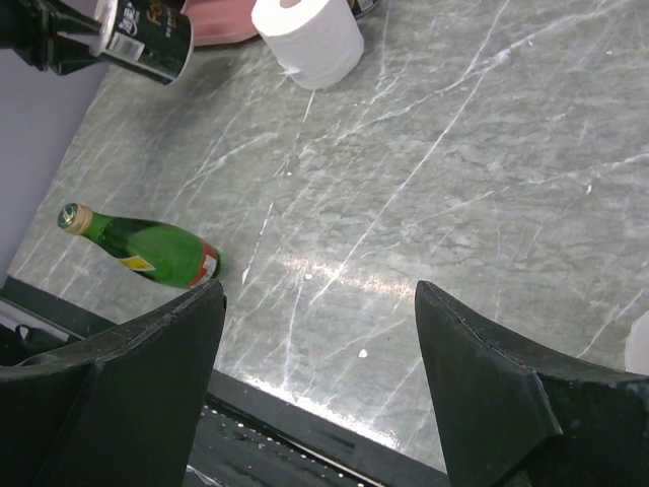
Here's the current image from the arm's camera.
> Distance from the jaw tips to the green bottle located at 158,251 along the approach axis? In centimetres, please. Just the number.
17.9
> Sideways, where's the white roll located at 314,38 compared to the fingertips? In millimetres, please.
left by 18
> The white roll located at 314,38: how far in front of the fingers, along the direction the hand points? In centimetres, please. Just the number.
40.0
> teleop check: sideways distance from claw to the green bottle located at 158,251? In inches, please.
left by 7.1
